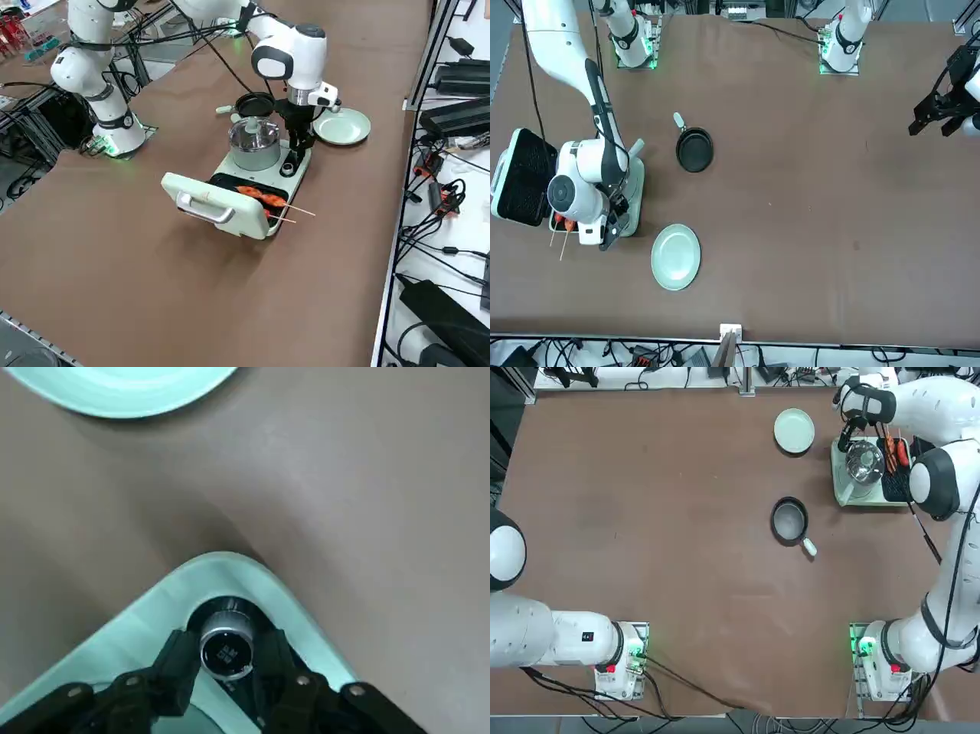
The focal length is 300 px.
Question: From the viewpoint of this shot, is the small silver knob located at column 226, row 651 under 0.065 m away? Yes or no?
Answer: No.

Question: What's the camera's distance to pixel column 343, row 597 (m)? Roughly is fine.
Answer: 0.23 m.

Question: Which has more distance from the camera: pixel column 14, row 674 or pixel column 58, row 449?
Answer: Pixel column 14, row 674.

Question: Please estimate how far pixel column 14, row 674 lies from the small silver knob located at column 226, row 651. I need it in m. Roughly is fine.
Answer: 0.22 m.

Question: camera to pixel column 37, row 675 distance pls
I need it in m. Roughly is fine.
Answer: 0.25 m.

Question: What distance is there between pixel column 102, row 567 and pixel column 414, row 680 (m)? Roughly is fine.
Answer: 0.27 m.

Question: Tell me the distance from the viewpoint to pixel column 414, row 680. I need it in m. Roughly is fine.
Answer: 0.24 m.

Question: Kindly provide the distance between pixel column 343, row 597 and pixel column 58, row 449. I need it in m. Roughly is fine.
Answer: 0.24 m.

